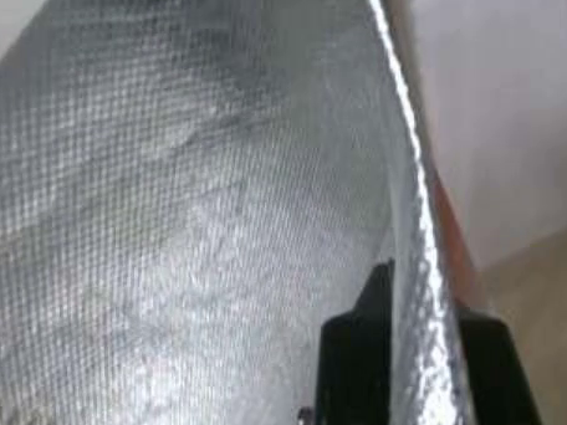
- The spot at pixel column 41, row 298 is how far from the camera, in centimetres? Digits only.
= 18.3
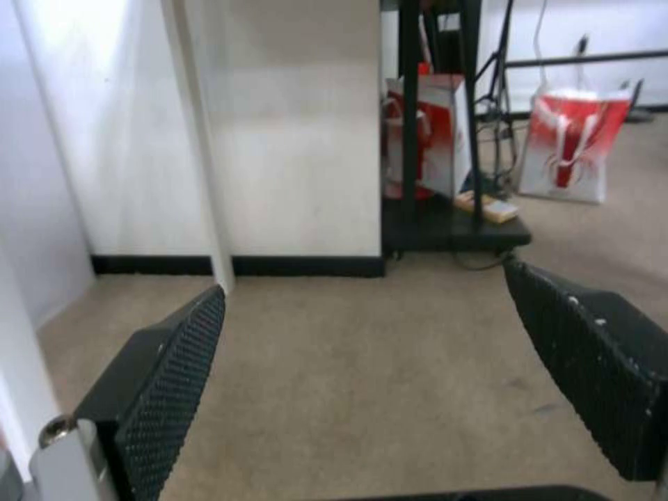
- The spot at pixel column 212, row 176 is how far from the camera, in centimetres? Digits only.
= 84.1
